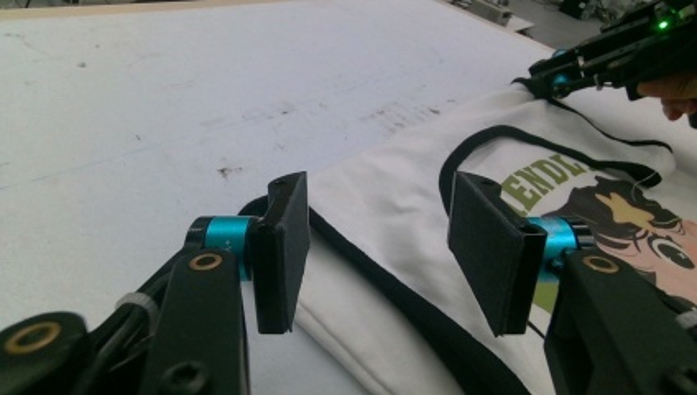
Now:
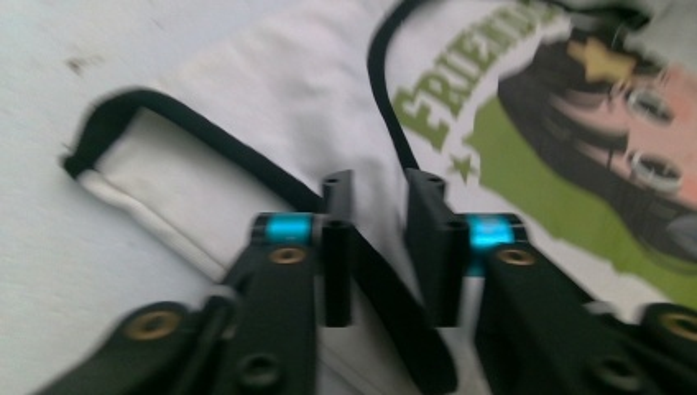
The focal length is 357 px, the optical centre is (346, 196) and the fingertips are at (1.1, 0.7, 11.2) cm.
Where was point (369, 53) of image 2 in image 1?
[439, 181]
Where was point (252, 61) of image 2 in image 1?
[354, 182]
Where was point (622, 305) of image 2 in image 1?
out of view
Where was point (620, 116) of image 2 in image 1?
[646, 258]
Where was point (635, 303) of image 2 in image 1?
out of view
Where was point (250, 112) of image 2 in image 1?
[351, 218]
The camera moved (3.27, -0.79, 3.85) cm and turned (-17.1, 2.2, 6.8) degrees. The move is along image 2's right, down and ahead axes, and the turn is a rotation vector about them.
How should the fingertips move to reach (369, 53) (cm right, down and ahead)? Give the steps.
In image 1: (439, 181)
Lens distortion: small
With the camera's turn undone = (439, 181) rotated by (17.1, -2.2, -6.8) degrees = (421, 59)
Disparity in x = 421 - 369 = 52 px
Pixels from centre = 421 - 346 = 75 px
Depth = (focal length * move right - pixels from centre * move ahead) / disparity = (357 * 3.27 - 75 * 3.85) / 52 = (1167.39 - 288.75) / 52 = 878.64 / 52 = 16.9 cm
Right of the camera = (x - centre x) * depth / focal length = (369 - 346) * 16.9 / 357 = 1.1 cm
Down from the camera = (y - centre y) * depth / focal length = (53 - 196) * 16.9 / 357 = -6.8 cm
From the fingertips = (right, down, depth) - fingertips = (1.1, -6.8, 16.9) - (1.1, 0.7, 11.2) = (0.0, -7.5, 5.7) cm
Between the fingers? no
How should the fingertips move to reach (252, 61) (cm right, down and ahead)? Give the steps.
In image 1: (354, 182)
Lens distortion: small
With the camera's turn undone = (354, 182) rotated by (17.1, -2.2, -6.8) degrees = (332, 71)
Disparity in x = 332 - 252 = 80 px
Pixels from centre = 332 - 346 = -14 px
Depth = (focal length * move right - pixels from centre * move ahead) / disparity = (357 * 3.27 - (-14) * 3.85) / 80 = (1167.39 - (-53.9)) / 80 = 1221.29 / 80 = 15.3 cm
Right of the camera = (x - centre x) * depth / focal length = (252 - 346) * 15.3 / 357 = -4.0 cm
Down from the camera = (y - centre y) * depth / focal length = (61 - 196) * 15.3 / 357 = -5.8 cm
From the fingertips = (right, down, depth) - fingertips = (-4.0, -5.8, 15.3) - (1.1, 0.7, 11.2) = (-5.1, -6.5, 4.1) cm
Between the fingers? no
